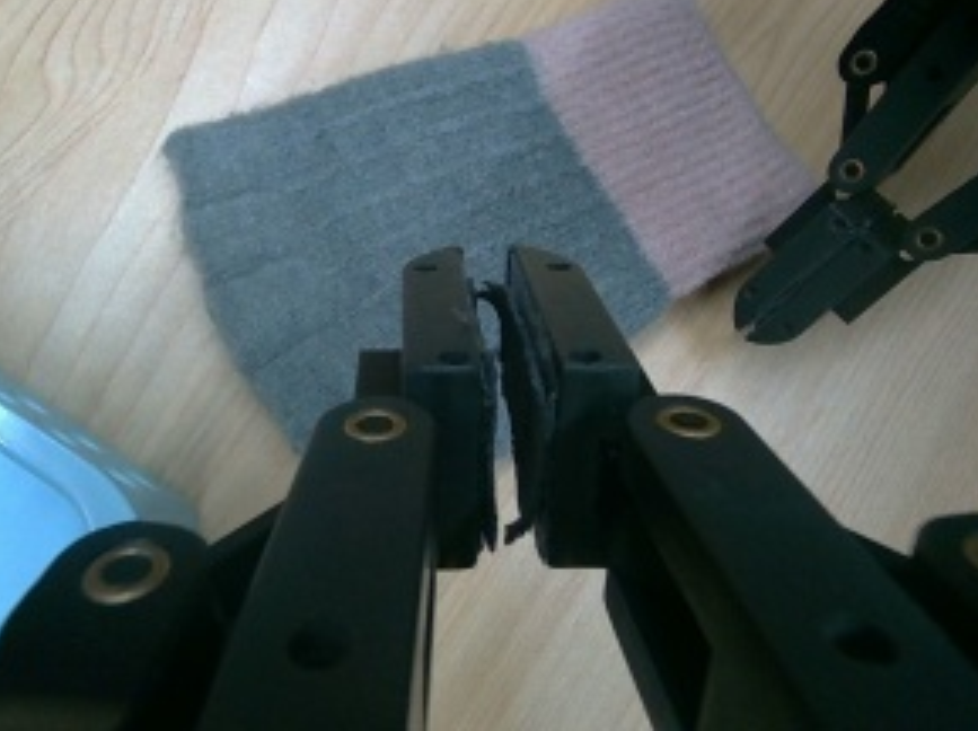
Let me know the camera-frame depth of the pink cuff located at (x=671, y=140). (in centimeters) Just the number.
20.6
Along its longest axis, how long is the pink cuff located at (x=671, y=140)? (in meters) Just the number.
0.082
